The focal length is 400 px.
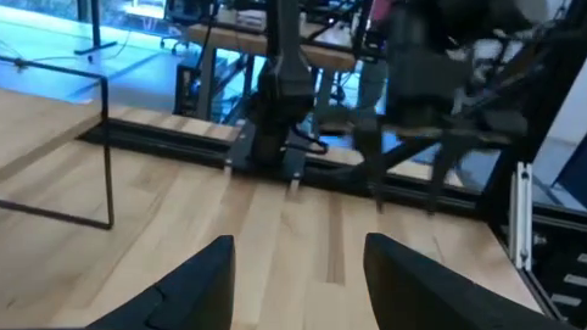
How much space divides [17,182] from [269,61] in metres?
0.384

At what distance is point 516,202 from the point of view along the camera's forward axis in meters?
0.589

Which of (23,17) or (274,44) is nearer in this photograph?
(274,44)

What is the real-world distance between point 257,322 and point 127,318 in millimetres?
338

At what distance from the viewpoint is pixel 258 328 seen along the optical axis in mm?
364

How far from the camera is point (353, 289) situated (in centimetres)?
44.1

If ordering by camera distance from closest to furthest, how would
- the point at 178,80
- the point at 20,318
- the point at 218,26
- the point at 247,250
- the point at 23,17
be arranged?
1. the point at 20,318
2. the point at 247,250
3. the point at 218,26
4. the point at 178,80
5. the point at 23,17

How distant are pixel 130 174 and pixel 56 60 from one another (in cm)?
359.2

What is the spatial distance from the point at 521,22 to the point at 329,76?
1.621m

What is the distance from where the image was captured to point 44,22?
4.182 meters

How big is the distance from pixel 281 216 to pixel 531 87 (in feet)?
1.243

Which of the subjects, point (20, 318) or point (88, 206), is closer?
point (20, 318)

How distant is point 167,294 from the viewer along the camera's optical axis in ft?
0.223

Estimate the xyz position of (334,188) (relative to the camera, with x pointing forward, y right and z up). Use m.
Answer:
(0.641, 0.064, -0.038)

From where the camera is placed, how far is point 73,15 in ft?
13.635

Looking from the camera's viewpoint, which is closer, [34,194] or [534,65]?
[34,194]

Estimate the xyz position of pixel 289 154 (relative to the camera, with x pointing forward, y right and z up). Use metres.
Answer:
(0.676, -0.009, 0.018)

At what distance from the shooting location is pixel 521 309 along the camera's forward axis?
0.217 ft

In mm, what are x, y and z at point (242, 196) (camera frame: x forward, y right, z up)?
(574, -75, -47)

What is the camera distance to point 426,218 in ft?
2.032

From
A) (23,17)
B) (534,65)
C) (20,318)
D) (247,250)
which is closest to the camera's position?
(20,318)

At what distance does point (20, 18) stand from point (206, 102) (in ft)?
11.608

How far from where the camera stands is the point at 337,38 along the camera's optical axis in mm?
2005
